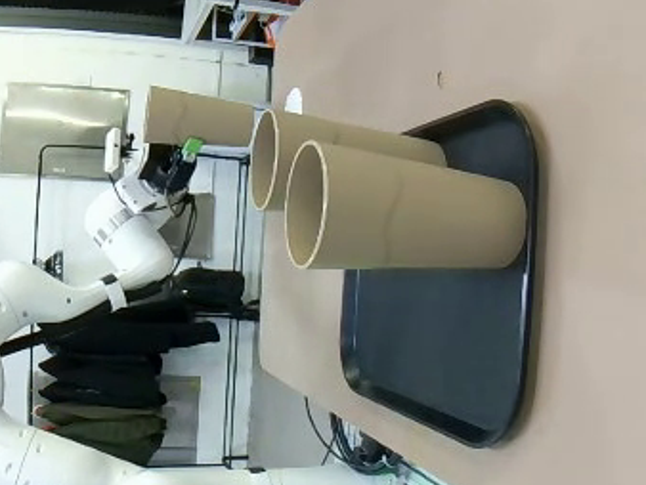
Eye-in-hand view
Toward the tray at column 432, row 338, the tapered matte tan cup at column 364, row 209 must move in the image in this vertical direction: down.
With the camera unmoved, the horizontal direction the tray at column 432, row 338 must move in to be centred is left.
